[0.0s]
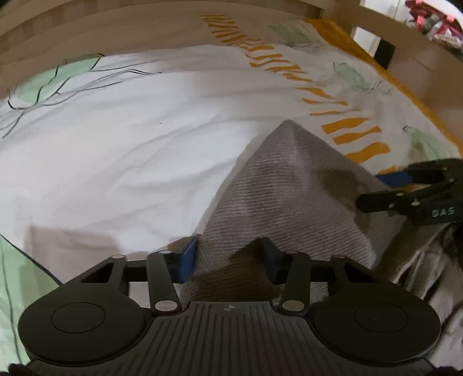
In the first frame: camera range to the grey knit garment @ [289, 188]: 16.7 centimeters
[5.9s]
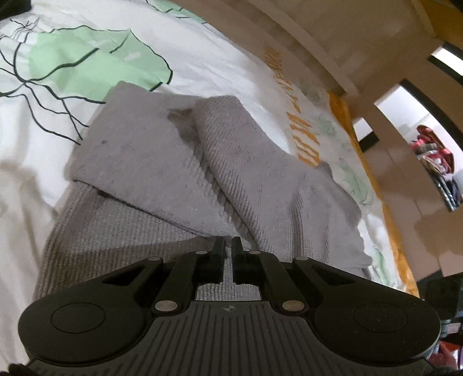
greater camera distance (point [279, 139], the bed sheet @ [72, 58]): Point [279, 139]
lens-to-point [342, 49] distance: 83.4 centimeters
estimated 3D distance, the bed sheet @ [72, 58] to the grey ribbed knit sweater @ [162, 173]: 18.9 centimeters
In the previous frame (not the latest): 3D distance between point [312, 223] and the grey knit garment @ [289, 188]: 3.4 centimeters
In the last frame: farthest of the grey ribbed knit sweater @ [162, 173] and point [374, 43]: Point [374, 43]
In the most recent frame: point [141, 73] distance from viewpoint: 21.4 centimeters
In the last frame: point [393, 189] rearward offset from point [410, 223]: 11.0 centimeters
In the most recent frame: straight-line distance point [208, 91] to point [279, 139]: 15.1 centimeters
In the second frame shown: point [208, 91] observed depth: 30.5 centimeters
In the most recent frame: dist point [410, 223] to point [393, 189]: 17.3 centimeters
